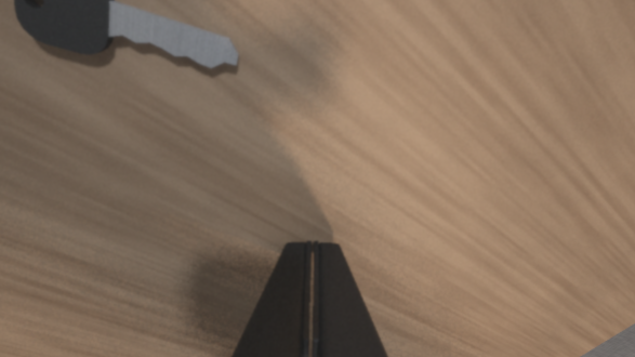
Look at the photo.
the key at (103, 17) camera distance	2.9 inches.
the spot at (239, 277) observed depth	5.0 inches.
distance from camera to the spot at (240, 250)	4.7 inches.
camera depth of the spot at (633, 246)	6.0 inches.
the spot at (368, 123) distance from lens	4.0 inches.
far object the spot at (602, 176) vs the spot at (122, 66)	The spot at (602, 176).
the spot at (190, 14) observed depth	3.1 inches.
